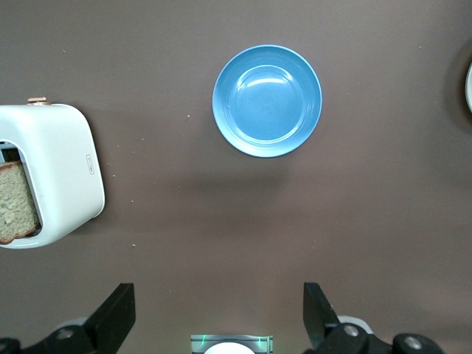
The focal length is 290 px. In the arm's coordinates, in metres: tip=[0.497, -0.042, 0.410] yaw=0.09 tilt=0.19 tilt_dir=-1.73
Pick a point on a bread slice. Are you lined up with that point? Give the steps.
Bread slice: pixel (18, 215)
Where the gripper would land: (243, 154)
Error right in the picture ~ -0.328 m
Error up in the picture ~ -0.052 m
Picture right, in the arm's axes = (cos(yaw), sin(yaw)) = (cos(0.09), sin(0.09)) = (0.996, 0.090)
Picture up, in the arm's axes = (-sin(yaw), cos(yaw)) = (-0.090, 0.996)
Move = error right * picture right + error up * picture up = -0.328 * (0.996, 0.090) + (-0.052) * (-0.090, 0.996) = (-0.322, -0.081) m
New position = tip + move = (0.497, -0.042) + (-0.322, -0.081) = (0.175, -0.123) m
Distance to move = sqrt((-0.322)**2 + (-0.081)**2) = 0.332 m
Lined up (within 0.02 m)? 0.332 >= 0.02, so no
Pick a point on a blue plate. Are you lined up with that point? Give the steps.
Blue plate: pixel (268, 99)
Where the gripper would land: (243, 154)
Error right in the picture ~ 0.048 m
Error up in the picture ~ 0.103 m
Picture right, in the arm's axes = (cos(yaw), sin(yaw)) = (cos(0.09), sin(0.09)) = (0.996, 0.090)
Picture up, in the arm's axes = (-sin(yaw), cos(yaw)) = (-0.090, 0.996)
Move = error right * picture right + error up * picture up = 0.048 * (0.996, 0.090) + 0.103 * (-0.090, 0.996) = (0.039, 0.107) m
New position = tip + move = (0.497, -0.042) + (0.039, 0.107) = (0.536, 0.065) m
Distance to move = sqrt(0.039**2 + 0.107**2) = 0.114 m
Lined up (within 0.02 m)? 0.114 >= 0.02, so no
